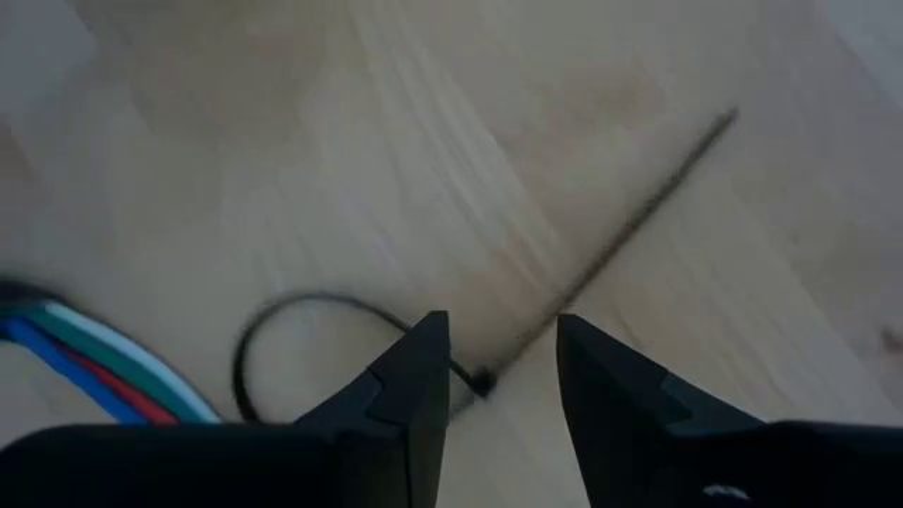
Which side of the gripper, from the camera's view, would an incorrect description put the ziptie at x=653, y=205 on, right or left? left
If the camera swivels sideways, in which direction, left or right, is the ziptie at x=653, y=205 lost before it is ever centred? left
